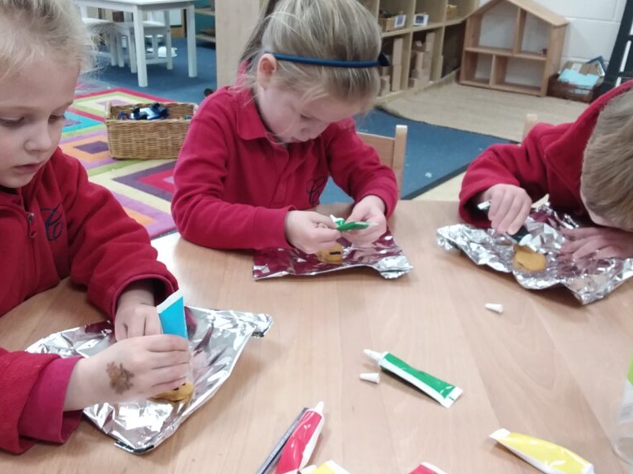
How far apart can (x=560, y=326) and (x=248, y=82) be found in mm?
646

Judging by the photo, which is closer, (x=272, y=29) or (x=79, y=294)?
(x=79, y=294)

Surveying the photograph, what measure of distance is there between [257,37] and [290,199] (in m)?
0.31

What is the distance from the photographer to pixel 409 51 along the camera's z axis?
12.8ft

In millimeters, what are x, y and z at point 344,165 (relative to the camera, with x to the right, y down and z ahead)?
(54, -140, 1256)

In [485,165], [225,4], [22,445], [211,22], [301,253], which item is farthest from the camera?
[211,22]

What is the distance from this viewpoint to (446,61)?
174 inches

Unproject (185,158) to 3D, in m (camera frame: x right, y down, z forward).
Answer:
(-0.23, -0.14, 1.11)

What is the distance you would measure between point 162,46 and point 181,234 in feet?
16.2

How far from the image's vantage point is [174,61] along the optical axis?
5.01 metres

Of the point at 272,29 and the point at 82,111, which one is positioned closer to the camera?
the point at 272,29

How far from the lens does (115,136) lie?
115 inches

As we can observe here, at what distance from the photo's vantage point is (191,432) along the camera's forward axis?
0.64 m

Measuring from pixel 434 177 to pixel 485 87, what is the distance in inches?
65.7

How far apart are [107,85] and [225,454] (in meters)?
3.96

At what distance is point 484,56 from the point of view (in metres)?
4.31

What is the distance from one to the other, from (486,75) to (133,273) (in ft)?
13.0

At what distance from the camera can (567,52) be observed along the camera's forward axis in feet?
13.1

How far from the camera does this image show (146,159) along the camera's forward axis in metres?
2.99

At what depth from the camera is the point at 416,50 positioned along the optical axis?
13.3 ft

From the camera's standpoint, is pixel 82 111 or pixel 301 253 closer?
pixel 301 253

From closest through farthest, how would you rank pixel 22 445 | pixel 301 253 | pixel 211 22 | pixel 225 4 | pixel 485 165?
pixel 22 445
pixel 301 253
pixel 485 165
pixel 225 4
pixel 211 22

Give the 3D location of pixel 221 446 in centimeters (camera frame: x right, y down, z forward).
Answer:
(-9, 20, 63)
